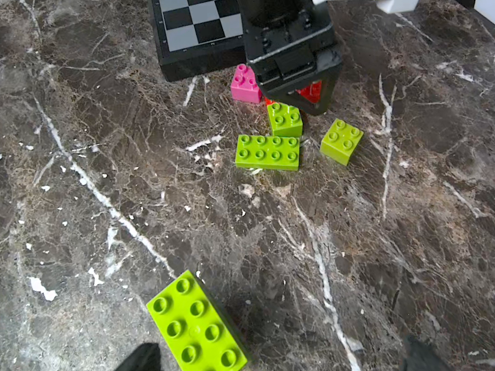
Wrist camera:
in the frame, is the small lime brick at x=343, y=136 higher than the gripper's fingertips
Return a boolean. True.
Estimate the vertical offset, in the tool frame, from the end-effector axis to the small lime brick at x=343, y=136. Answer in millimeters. It's 21 mm down in the gripper's frame.
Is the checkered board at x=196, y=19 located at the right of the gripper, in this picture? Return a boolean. false
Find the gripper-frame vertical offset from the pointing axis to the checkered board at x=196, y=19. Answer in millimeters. It's 75 mm up.
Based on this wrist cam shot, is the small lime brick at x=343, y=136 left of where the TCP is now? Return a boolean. false
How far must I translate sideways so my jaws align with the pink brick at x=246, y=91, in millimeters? My estimate is 38 mm left.
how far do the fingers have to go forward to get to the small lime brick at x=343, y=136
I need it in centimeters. That'd be 23.5 cm.
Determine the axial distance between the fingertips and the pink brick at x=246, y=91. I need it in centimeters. Close to 28.3 cm.
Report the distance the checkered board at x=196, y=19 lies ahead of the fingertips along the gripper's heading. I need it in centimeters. Roughly 34.9 cm ahead of the tips.
